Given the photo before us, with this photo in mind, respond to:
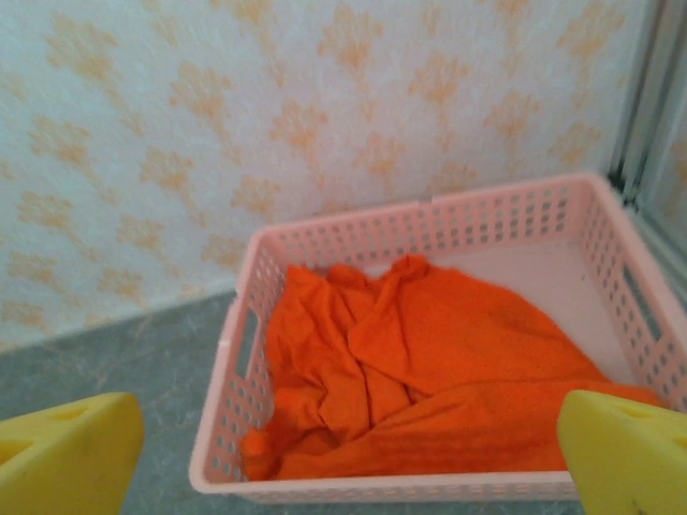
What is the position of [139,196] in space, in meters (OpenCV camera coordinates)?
(-0.221, -0.060, 0.441)

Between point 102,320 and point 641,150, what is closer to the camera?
point 641,150

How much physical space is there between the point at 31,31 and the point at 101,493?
1.264 feet

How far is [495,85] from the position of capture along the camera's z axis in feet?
1.332

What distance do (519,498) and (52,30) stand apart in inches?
19.62

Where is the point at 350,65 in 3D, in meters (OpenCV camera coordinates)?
(0.002, -0.169, 0.376)

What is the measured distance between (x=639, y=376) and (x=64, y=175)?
0.539m

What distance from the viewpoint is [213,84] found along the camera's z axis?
37.1 centimetres

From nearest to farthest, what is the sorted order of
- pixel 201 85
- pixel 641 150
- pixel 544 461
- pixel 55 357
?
pixel 544 461 → pixel 201 85 → pixel 641 150 → pixel 55 357

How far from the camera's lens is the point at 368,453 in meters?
0.308

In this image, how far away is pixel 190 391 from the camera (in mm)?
435

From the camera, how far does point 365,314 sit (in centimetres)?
40.4

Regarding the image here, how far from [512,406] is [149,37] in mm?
403

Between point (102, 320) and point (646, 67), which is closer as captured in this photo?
point (646, 67)

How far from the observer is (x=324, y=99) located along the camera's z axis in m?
0.394

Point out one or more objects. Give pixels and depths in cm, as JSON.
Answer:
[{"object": "orange t-shirt", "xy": [407, 364], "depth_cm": 35.7}, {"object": "basket", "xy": [430, 215], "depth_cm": 41.4}]

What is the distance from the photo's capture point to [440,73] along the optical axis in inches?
15.40

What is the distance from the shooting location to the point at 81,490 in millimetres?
74
